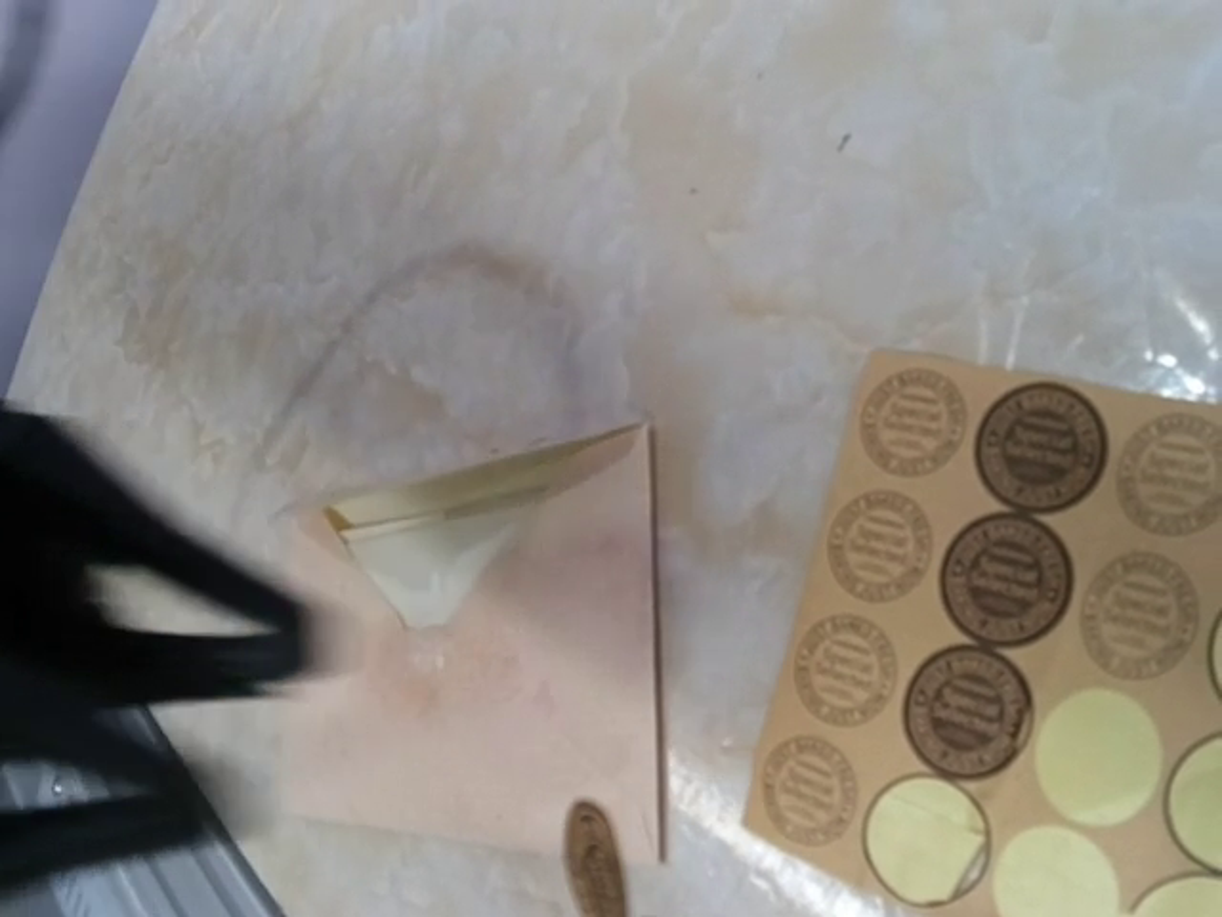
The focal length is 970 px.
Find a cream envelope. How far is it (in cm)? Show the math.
Pixel: (506, 698)
Opposite edges: (459, 470), (470, 840)
Span in the image = √((470 - 459)² + (840 - 470)²) = 370 px
Actual span ≈ 11.1 cm
Depth = focal length × actual span / span in the image = 970 × 11.1 / 370 = 29.1 cm
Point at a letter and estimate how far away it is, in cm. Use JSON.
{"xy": [417, 558], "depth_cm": 30.6}
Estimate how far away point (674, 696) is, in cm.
23.6
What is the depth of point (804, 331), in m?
0.23
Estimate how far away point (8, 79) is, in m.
0.58
